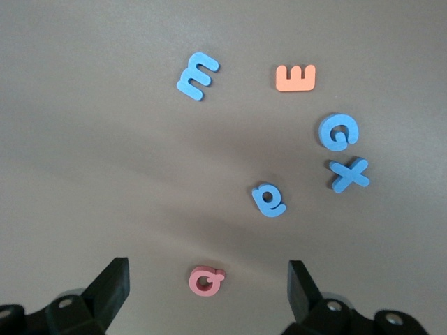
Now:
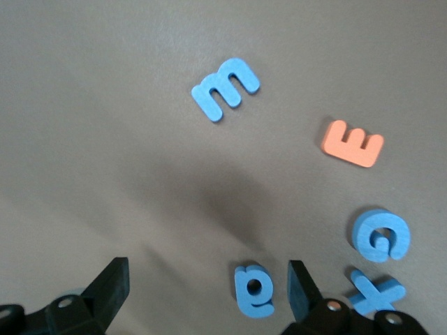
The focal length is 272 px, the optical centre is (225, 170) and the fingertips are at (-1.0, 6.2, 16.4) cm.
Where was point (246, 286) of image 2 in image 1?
[262, 198]
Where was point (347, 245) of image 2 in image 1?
[319, 146]
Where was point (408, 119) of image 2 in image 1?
[327, 45]
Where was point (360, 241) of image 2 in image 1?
[325, 140]
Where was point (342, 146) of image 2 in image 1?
[289, 82]
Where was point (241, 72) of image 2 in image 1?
[203, 61]
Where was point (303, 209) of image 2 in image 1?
[281, 134]
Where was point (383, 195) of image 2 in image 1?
[330, 103]
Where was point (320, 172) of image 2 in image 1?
[282, 105]
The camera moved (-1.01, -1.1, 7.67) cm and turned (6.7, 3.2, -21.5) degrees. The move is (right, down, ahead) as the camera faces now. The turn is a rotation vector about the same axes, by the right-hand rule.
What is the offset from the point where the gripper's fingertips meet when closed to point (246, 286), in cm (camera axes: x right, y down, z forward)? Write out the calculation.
Match in image 1: (262, 198)
Lens distortion: small
With the camera's turn undone = (262, 198) rotated by (-6.7, -3.2, 21.5) degrees = (229, 239)
Disparity in y = 239 - 286 = -47 px
Pixels from centre = 239 - 170 = 69 px
Depth = (focal length · move down - pixels from centre · move ahead) / disparity = (272 · (-1.1) - 69 · 7.67) / (-47) = (-299.2 - 529.23) / (-47) = -828.43 / (-47) = 17.6 cm
Right of the camera = (x - centre x) · depth / focal length = (246 - 225) · 17.6 / 272 = 1.4 cm
Down from the camera = (y - centre y) · depth / focal length = (286 - 170) · 17.6 / 272 = 7.5 cm
From the fingertips = (right, down, depth) - fingertips = (1.4, 7.5, 17.6) - (-1.0, 6.2, 16.4) = (2.4, 1.3, 1.2) cm
Between the fingers? maybe
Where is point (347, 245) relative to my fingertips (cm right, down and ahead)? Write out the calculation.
Match in image 1: (319, 146)
Lens distortion: small
With the camera's turn undone = (319, 146) rotated by (-6.7, -3.2, 21.5) degrees = (299, 210)
Disparity in x = 299 - 347 = -48 px
Pixels from centre = 299 - 225 = 74 px
Depth = (focal length · move right - pixels from centre · move ahead) / disparity = (272 · (-1.01) - 74 · 7.67) / (-48) = (-274.72 - 567.58) / (-48) = -842.3 / (-48) = 17.5 cm
Right of the camera = (x - centre x) · depth / focal length = (347 - 225) · 17.5 / 272 = 7.8 cm
Down from the camera = (y - centre y) · depth / focal length = (245 - 170) · 17.5 / 272 = 4.8 cm
From the fingertips = (right, down, depth) - fingertips = (7.8, 4.8, 17.5) - (-1.0, 6.2, 16.4) = (8.8, -1.4, 1.1) cm
Between the fingers? no
